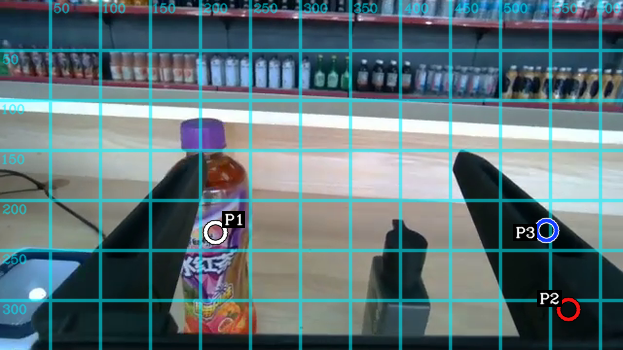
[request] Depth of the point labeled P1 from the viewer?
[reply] 22.0 centimetres
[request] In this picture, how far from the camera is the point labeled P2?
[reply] 6.9 centimetres
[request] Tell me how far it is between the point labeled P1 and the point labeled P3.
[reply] 18.8 centimetres
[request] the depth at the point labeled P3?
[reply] 8.5 centimetres
